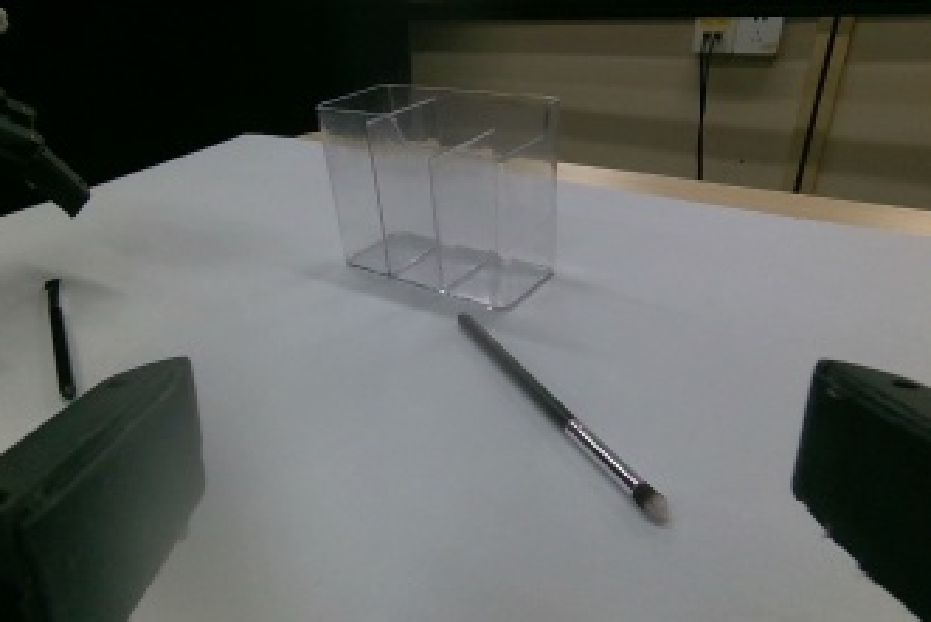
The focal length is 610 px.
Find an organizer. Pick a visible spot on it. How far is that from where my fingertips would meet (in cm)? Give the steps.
Where the fingertips would meet: pixel (489, 371), depth ≈ 11.2 cm
Organizer: pixel (440, 153), depth ≈ 30.3 cm
Forward = object depth - fingertip depth = 30.3 - 11.2 = 19.1 cm
Right of the fingertips ≈ -0.9 cm
Down from the fingertips ≈ -9.7 cm
Total distance = √(forward² + right² + down²) = √(19.1² + (-0.9)² + (-9.7)²) = 21.4 cm
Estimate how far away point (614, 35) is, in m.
1.419
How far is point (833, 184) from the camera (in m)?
1.313
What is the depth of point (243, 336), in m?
0.335
